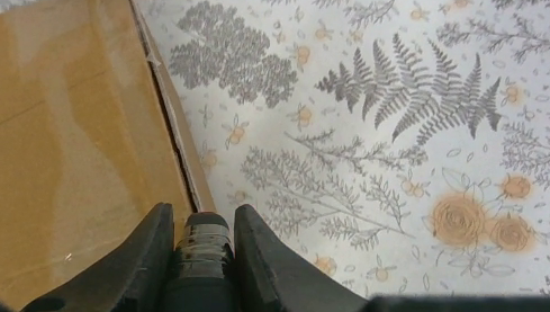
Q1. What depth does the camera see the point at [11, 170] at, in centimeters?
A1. Approximately 24.7 centimeters.

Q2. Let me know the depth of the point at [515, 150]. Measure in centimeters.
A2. Approximately 43.9 centimeters.

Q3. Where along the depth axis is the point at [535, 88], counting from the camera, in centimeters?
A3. Approximately 45.2 centimeters.

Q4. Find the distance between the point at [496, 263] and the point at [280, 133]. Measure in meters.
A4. Approximately 0.203 meters.

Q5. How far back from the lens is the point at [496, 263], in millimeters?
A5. Approximately 417 millimeters.

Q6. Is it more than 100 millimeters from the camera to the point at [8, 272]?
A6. Yep.

